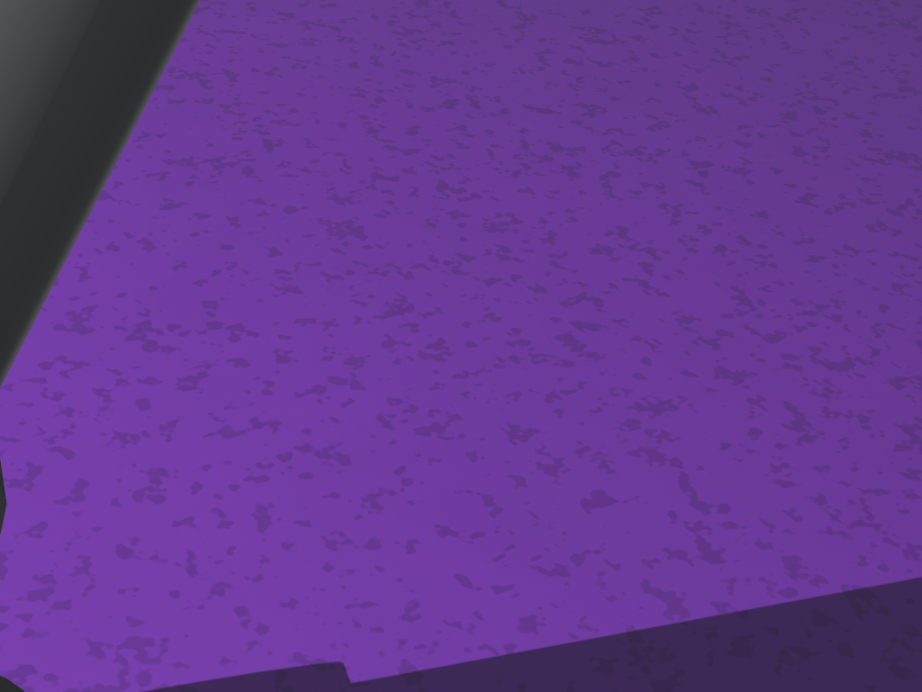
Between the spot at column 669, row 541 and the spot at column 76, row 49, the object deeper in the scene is the spot at column 669, row 541.
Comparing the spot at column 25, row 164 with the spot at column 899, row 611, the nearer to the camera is the spot at column 25, row 164.
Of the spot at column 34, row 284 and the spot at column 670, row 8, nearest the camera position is the spot at column 34, row 284.
